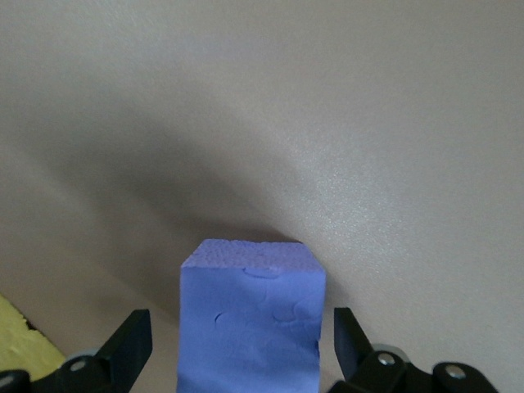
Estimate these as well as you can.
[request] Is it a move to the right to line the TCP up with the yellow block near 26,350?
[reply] no
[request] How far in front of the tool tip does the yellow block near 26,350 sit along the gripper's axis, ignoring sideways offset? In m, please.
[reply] 0.006m
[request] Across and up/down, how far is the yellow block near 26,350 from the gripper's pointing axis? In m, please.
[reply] left: 0.119m, down: 0.024m
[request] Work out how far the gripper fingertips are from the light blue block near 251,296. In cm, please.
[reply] 5.1cm
